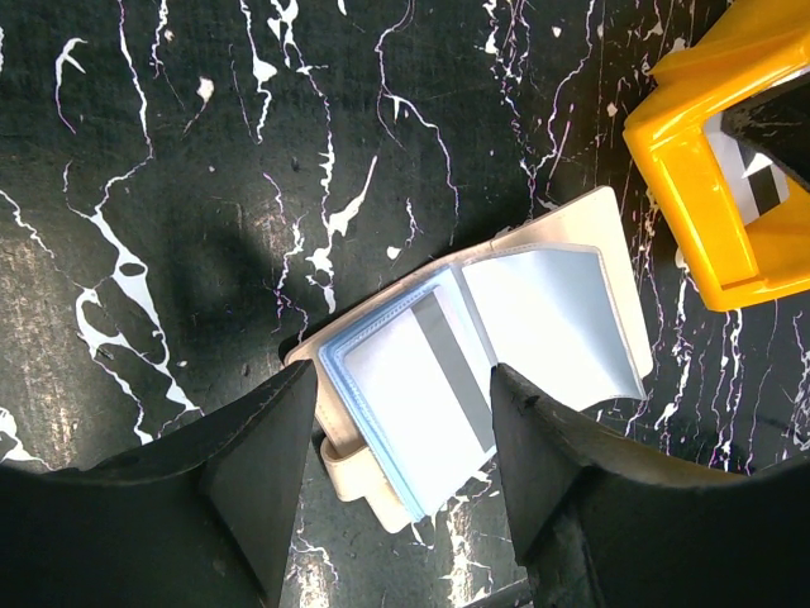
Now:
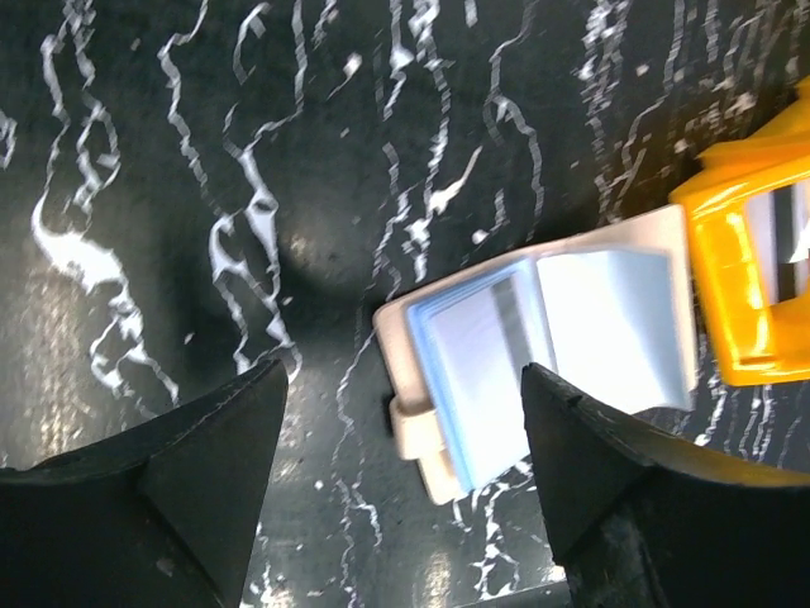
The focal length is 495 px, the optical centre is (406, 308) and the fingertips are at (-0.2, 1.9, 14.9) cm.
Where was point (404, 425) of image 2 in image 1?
[337, 468]
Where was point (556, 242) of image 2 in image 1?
[479, 245]
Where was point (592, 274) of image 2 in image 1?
[522, 276]
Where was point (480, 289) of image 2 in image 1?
[400, 311]
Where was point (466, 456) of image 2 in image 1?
[411, 485]
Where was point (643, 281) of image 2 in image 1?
[576, 279]
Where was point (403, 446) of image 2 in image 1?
[340, 488]
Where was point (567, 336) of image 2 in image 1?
[506, 340]
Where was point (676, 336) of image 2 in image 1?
[619, 330]
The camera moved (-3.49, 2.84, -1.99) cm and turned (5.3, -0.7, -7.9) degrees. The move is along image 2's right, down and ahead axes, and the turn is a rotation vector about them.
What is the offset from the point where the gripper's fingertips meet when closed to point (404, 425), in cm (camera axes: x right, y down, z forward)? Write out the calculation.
In image 1: (337, 468)
Lens distortion: small
With the camera's turn undone = (337, 468) rotated by (-5.3, 0.7, 7.9) degrees = (316, 509)
Disparity in x = 316 - 404 = -88 px
Pixels from centre = 316 - 406 = -90 px
Depth = (focal length * move right - pixels from centre * move ahead) / disparity = (495 * (-3.49) - (-90) * (-1.99)) / (-88) = (-1727.55 - 179.1) / (-88) = -1906.65 / (-88) = 21.7 cm
Right of the camera = (x - centre x) * depth / focal length = (404 - 406) * 21.7 / 495 = -0.1 cm
Down from the camera = (y - centre y) * depth / focal length = (425 - 308) * 21.7 / 495 = 5.1 cm
From the fingertips = (right, down, depth) - fingertips = (-0.1, 5.1, 21.7) - (-0.2, 1.9, 14.9) = (0.1, 3.2, 6.8) cm
Between the fingers? no
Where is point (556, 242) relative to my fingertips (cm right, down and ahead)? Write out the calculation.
In image 1: (479, 245)
Lens distortion: small
With the camera's turn undone = (479, 245) rotated by (-5.3, 0.7, 7.9) degrees = (489, 302)
Disparity in x = 489 - 556 = -67 px
Pixels from centre = 489 - 406 = 83 px
Depth = (focal length * move right - pixels from centre * move ahead) / disparity = (495 * (-3.49) - 83 * (-1.99)) / (-67) = (-1727.55 - (-165.17)) / (-67) = -1562.38 / (-67) = 23.3 cm
Right of the camera = (x - centre x) * depth / focal length = (556 - 406) * 23.3 / 495 = 7.1 cm
Down from the camera = (y - centre y) * depth / focal length = (242 - 308) * 23.3 / 495 = -3.1 cm
From the fingertips = (right, down, depth) - fingertips = (7.1, -3.1, 23.3) - (-0.2, 1.9, 14.9) = (7.3, -5.0, 8.4) cm
Between the fingers? no
